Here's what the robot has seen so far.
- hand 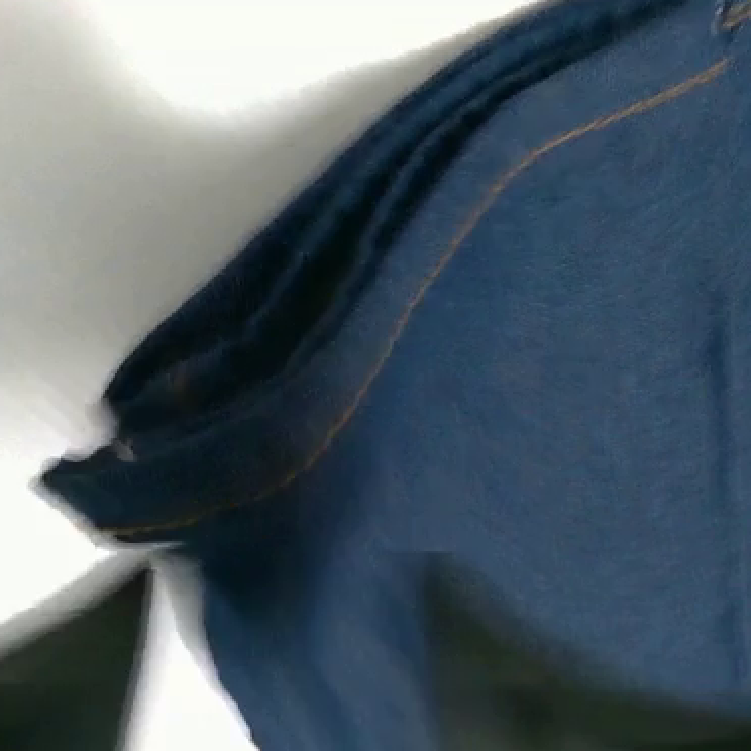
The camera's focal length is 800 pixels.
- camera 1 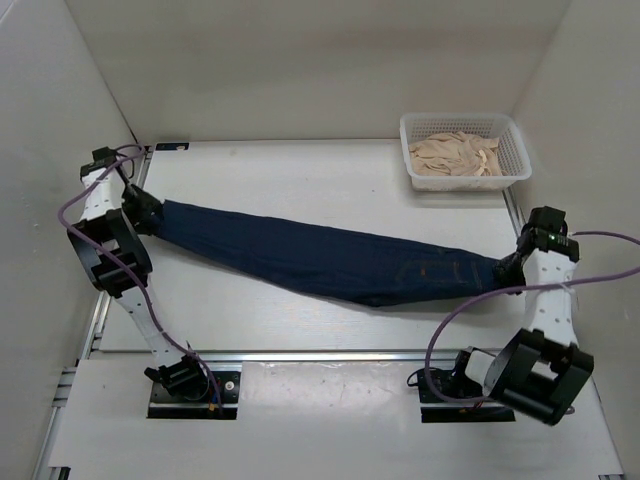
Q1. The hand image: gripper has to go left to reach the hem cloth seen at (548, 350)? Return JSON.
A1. {"estimate": false}

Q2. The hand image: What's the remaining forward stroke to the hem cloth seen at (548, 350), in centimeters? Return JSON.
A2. {"estimate_cm": 6.1}

